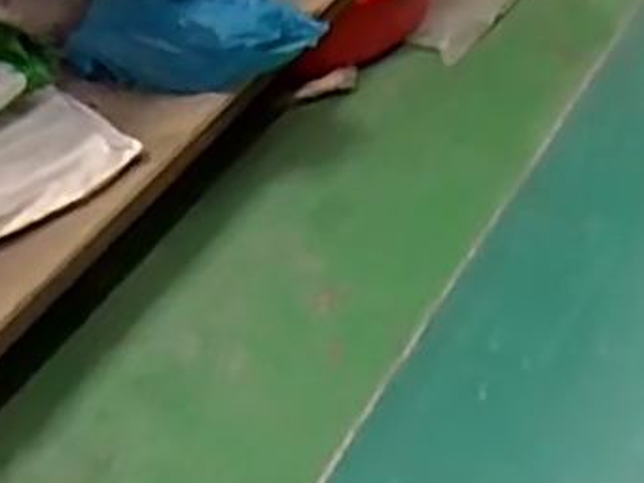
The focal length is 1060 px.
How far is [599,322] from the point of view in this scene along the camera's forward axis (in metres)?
0.315

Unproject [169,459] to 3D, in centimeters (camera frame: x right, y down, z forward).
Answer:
(-17.3, 24.8, 120.9)

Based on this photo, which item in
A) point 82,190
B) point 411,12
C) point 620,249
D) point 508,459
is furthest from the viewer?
point 411,12

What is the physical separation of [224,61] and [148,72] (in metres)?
0.100

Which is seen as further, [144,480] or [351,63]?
[351,63]

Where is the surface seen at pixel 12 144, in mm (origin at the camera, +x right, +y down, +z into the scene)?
(-335, -104, 1149)

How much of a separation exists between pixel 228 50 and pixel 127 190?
186 millimetres

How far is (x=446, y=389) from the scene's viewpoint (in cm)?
30.5

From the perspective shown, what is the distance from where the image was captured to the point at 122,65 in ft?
3.975

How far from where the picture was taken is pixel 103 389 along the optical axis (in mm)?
1236

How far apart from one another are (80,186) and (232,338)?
255 millimetres

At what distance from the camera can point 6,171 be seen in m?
1.116

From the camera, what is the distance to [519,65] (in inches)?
58.66

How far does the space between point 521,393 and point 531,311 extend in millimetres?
28

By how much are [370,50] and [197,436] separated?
61.0 cm

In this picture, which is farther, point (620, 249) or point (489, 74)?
point (489, 74)

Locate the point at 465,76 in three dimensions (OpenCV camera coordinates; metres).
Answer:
(0.202, -0.232, 1.503)

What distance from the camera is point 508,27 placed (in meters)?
1.540

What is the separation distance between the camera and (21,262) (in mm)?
1060

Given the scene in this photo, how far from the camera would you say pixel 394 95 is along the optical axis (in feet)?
4.843

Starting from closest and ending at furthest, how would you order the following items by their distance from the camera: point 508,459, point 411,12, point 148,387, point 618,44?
point 508,459 → point 618,44 → point 148,387 → point 411,12

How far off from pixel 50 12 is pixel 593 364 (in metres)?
1.218
